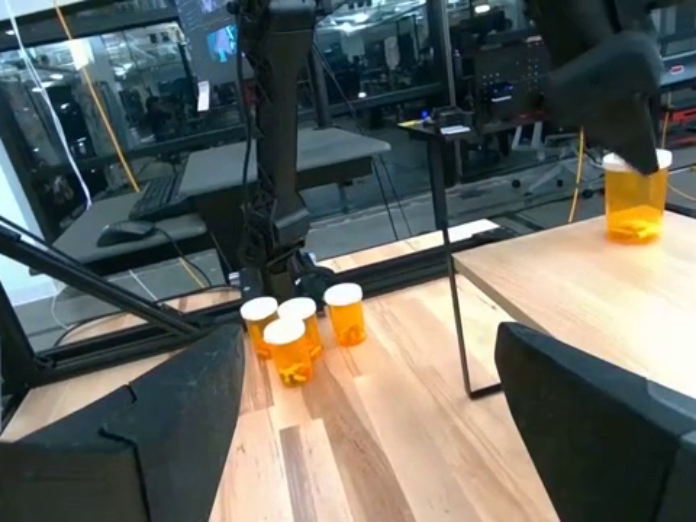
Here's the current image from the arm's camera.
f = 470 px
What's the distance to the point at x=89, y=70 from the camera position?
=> Around 3199 millimeters.
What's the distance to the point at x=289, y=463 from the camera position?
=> Around 414 millimeters.
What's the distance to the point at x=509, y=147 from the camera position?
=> Around 3606 millimeters.
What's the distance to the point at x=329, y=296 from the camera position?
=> Around 566 millimeters.
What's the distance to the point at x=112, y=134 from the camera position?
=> Around 3334 millimeters.
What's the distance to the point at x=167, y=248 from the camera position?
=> Around 943 millimeters.
